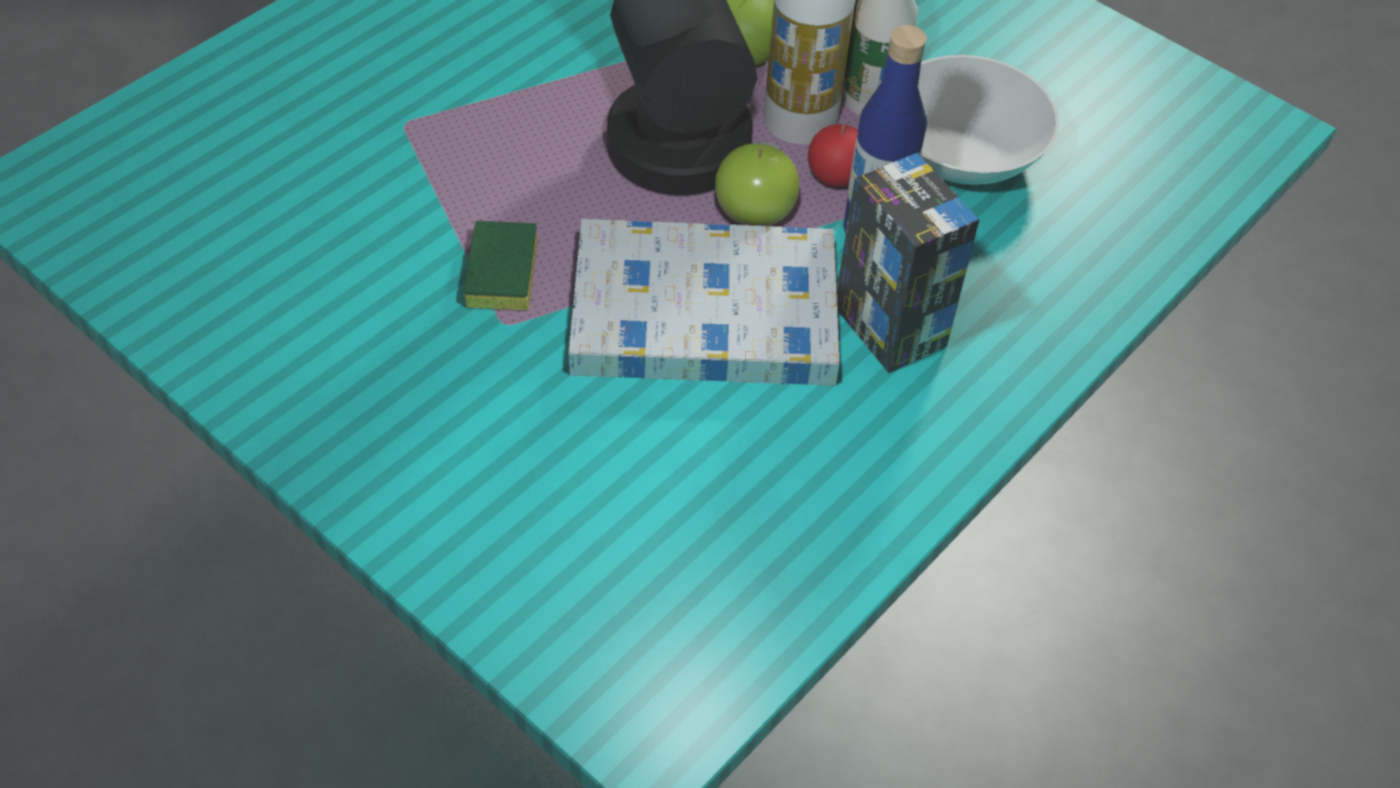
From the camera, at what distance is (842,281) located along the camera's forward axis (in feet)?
4.520

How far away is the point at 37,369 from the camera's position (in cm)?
243.0

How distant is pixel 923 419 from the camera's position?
133.9 cm

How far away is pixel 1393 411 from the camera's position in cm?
247.6

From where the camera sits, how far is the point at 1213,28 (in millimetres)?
3049

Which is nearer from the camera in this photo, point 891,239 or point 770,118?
point 891,239

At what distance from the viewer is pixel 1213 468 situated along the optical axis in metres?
2.394

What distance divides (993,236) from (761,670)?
521 millimetres

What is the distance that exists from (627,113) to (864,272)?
0.326 m

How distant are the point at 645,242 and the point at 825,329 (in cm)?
18.9

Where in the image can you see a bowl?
(983,119)

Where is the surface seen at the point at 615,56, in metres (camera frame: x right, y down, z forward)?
(-0.089, -0.354, 1.616)

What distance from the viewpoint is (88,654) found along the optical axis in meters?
2.132

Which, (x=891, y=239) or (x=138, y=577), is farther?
(x=138, y=577)

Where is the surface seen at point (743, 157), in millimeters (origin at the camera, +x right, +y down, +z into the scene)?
(40, -219, 1428)

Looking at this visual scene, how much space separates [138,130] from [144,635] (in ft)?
2.942

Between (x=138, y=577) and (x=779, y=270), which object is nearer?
(x=779, y=270)

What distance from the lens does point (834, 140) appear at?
4.820 feet

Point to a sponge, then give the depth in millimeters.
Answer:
(501,265), 1398 millimeters
